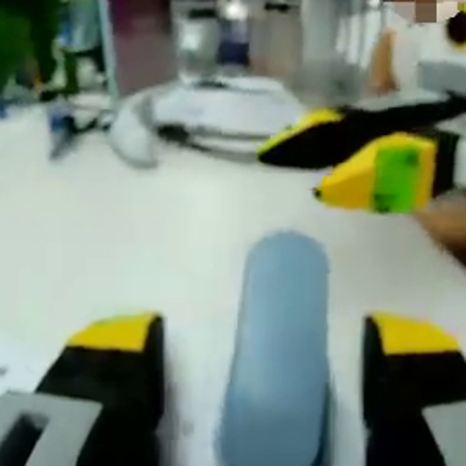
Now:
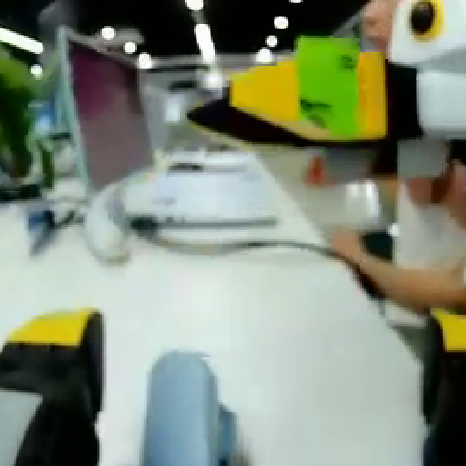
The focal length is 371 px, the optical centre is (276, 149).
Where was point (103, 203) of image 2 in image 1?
[130, 109]
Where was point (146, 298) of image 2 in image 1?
[178, 201]
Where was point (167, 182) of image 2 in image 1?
[195, 96]
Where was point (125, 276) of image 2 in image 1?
[155, 179]
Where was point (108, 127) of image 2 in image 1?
[139, 37]
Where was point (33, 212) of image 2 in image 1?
[55, 115]
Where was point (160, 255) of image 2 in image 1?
[190, 160]
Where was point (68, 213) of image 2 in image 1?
[91, 120]
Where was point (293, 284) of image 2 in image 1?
hidden
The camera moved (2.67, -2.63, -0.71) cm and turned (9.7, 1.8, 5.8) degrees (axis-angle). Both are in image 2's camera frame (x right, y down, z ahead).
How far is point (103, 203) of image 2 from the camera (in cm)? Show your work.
Match in image 1: (130, 109)
Lens distortion: too large to triangulate
Estimated depth: about 38.3 cm
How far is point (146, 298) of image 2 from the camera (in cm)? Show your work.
Match in image 1: (178, 201)
Lens distortion: too large to triangulate
Estimated depth: about 25.7 cm
